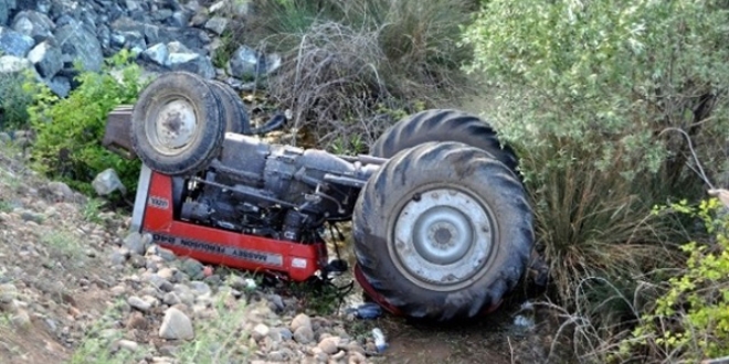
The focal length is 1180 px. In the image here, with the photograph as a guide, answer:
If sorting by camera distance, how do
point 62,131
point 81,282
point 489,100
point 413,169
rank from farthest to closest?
point 489,100 > point 62,131 > point 413,169 > point 81,282

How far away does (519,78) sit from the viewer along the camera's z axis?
6984mm

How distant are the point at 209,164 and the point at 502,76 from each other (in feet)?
6.11

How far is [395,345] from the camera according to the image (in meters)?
6.76

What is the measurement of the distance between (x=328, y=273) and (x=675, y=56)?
253 cm

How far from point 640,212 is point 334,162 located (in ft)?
6.13

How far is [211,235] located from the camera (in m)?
7.29

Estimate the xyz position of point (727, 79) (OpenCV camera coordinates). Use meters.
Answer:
(1.97, -0.56, 6.41)

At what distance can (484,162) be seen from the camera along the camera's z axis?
676 centimetres

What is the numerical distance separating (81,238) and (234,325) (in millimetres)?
1466

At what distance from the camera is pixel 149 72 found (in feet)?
34.1

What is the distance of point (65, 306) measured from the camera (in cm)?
525

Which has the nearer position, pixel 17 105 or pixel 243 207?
pixel 243 207

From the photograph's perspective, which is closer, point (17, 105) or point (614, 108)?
point (614, 108)

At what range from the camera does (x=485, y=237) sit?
22.1 feet

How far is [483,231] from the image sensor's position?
6.74 m

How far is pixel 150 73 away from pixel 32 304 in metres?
5.54

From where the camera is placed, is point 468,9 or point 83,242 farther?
point 468,9

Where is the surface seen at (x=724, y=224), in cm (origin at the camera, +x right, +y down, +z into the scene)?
(166, 20, 545)

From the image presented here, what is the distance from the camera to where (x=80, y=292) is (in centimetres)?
555

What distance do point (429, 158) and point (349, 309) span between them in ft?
3.56

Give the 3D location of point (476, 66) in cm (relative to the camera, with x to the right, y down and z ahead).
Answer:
(68, -70, 720)

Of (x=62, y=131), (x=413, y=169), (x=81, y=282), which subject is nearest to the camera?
(x=81, y=282)
